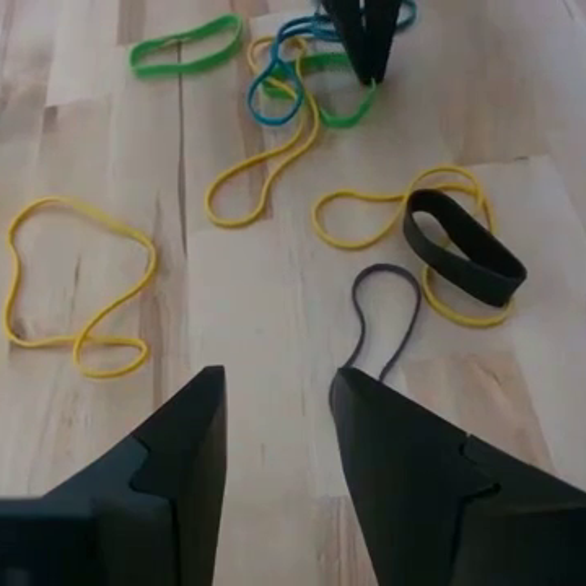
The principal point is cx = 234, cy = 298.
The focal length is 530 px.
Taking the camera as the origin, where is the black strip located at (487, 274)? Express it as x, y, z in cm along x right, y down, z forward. (9.8, -0.9, 20.3)
